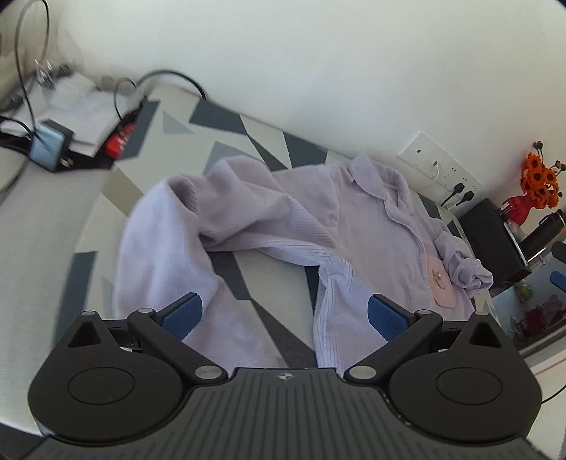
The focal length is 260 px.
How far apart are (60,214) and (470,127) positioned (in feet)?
2.793

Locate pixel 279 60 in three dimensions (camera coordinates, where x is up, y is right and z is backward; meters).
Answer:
(0.306, -0.009, -0.397)

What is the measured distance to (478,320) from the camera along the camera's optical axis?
7.5 cm

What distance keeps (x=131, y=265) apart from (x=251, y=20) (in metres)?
0.405

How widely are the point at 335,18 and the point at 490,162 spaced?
0.673m

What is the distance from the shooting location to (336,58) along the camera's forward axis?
1.317ft

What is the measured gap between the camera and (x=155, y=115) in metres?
0.356

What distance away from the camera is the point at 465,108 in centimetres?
48.9

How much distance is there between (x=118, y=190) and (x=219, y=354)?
21.7 cm

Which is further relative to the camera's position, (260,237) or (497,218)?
(497,218)

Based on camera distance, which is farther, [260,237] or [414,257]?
[414,257]

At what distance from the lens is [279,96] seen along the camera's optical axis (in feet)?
1.500

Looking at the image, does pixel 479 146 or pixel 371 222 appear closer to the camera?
pixel 371 222

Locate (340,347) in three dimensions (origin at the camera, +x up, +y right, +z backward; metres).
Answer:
(-0.127, 0.061, -0.269)

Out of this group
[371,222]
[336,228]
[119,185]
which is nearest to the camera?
[119,185]

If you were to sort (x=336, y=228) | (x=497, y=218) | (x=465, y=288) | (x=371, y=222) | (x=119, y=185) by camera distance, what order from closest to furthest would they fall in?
(x=119, y=185) < (x=336, y=228) < (x=371, y=222) < (x=465, y=288) < (x=497, y=218)

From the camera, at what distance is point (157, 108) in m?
0.362

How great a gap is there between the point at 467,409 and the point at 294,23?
493mm

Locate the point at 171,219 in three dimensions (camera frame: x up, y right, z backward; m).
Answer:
(0.011, -0.095, -0.207)

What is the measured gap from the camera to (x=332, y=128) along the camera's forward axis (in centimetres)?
53.0

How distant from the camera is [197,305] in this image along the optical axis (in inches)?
4.98

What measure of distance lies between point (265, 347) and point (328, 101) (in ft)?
1.500

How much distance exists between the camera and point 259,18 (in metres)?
0.326
